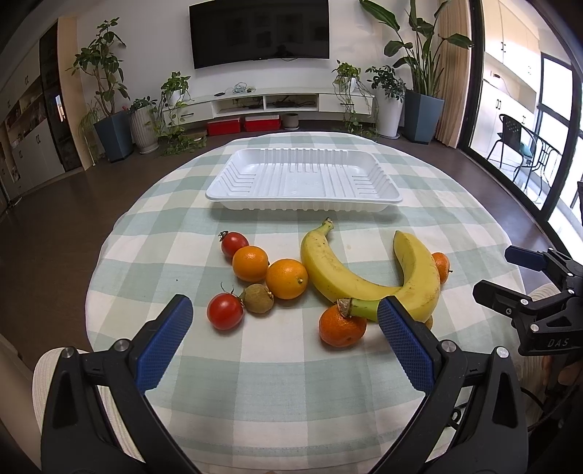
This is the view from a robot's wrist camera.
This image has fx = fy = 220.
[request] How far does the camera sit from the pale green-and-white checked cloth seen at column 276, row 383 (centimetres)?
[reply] Relative to the camera, the pale green-and-white checked cloth seen at column 276, row 383 sits at a depth of 15.9cm.
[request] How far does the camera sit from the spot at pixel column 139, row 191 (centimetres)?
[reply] Relative to the camera, the spot at pixel column 139, row 191 sits at a depth of 144.7cm.
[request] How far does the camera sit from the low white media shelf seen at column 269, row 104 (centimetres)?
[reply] Relative to the camera, the low white media shelf seen at column 269, row 104 sits at a depth of 212.2cm.
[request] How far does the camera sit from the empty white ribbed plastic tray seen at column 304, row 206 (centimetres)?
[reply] Relative to the camera, the empty white ribbed plastic tray seen at column 304, row 206 sits at a depth of 32.1cm.
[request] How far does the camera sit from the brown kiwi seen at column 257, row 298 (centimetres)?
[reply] Relative to the camera, the brown kiwi seen at column 257, row 298 sits at a depth of 20.5cm.
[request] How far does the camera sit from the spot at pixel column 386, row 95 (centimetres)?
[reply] Relative to the camera, the spot at pixel column 386, row 95 sits at a depth of 175.6cm.
